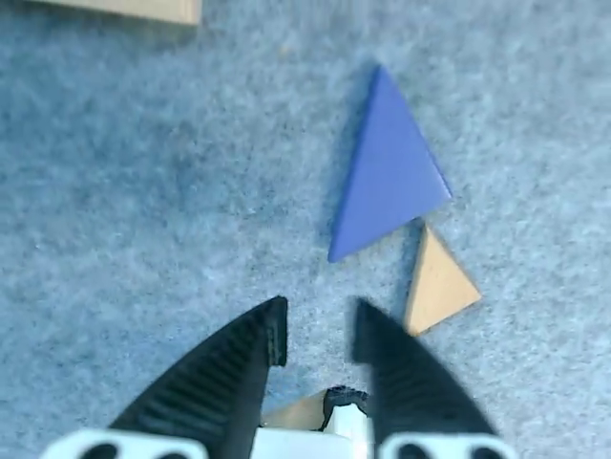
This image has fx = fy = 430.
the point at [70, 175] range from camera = 0.152 meters
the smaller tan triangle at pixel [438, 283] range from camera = 0.154 meters
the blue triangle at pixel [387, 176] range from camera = 0.139 meters
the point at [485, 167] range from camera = 0.144 meters
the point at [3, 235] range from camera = 0.163 meters
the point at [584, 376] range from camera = 0.180 meters
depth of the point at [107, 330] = 0.179 meters
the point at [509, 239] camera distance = 0.155 meters
